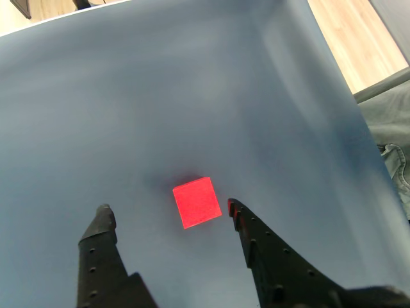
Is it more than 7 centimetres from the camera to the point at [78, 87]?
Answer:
yes
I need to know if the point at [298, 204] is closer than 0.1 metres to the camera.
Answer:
no
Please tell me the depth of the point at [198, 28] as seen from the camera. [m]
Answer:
I'd estimate 0.190 metres.
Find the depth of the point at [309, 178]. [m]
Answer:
Somewhere near 0.187 metres.
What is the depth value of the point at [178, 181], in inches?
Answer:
That's 6.8 inches.
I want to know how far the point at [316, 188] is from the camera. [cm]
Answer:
It's 18.7 centimetres away.
